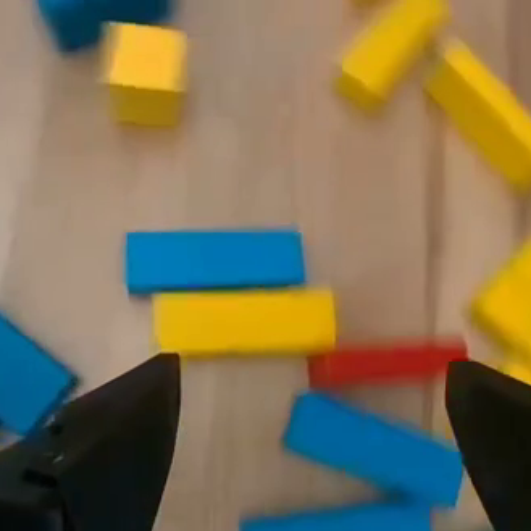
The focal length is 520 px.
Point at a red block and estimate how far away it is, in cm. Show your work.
Pixel: (359, 363)
Edge pixels: (308, 370), (467, 354)
Size in pixels = sqrt((467 - 308)**2 + (370 - 354)**2) = 160 px
Actual size ~ 6.9 cm
Distance = focal length * actual size / size in pixels = 520 * 6.9 / 160 = 22.4 cm
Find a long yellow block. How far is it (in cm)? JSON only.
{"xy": [388, 47], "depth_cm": 26.1}
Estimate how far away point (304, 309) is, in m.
0.22
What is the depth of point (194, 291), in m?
0.22
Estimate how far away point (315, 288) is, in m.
0.24
